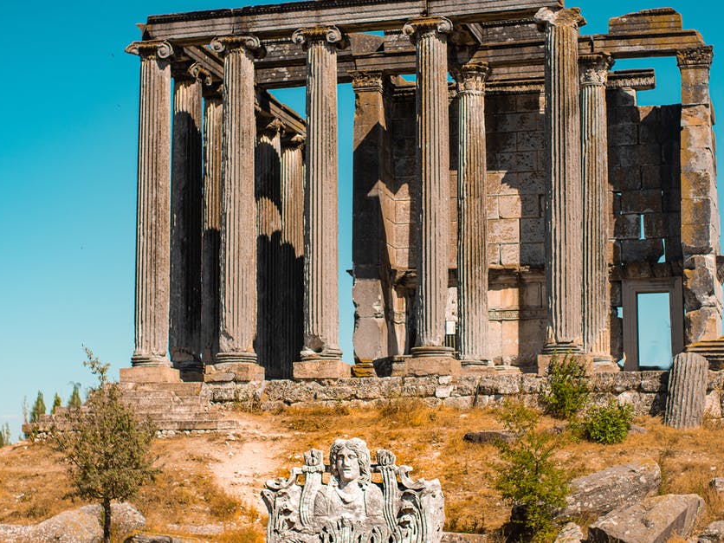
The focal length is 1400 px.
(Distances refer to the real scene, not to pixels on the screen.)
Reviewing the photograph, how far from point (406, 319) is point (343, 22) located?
922cm

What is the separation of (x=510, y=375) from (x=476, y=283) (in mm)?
2991

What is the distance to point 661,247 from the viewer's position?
37083 mm

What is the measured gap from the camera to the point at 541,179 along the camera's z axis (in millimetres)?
38535

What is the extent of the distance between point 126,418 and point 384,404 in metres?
9.43

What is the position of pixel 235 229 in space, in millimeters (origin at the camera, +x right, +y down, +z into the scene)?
(-3014, -1016, 33754)

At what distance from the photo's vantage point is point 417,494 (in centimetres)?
1803

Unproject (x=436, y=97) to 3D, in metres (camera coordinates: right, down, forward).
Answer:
(1.77, -4.11, 33.15)

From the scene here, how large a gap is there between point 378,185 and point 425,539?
2100 cm

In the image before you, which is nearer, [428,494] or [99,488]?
[428,494]

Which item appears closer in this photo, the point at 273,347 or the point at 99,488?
the point at 99,488

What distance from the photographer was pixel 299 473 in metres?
18.8

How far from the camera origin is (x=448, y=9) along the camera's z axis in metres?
33.2

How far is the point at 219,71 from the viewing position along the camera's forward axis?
1457 inches

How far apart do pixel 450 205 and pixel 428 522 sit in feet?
71.3

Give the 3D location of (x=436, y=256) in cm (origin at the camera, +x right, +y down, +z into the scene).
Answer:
(172, -34, 3255)

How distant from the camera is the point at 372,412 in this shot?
30574mm

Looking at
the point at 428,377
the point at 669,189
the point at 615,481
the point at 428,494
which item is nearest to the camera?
the point at 428,494

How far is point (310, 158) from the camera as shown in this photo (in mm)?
33409

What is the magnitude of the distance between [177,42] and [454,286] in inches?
390

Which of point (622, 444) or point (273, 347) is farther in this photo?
point (273, 347)

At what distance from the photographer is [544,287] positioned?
125 ft

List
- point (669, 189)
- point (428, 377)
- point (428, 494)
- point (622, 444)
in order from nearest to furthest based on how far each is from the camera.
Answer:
point (428, 494) → point (622, 444) → point (428, 377) → point (669, 189)
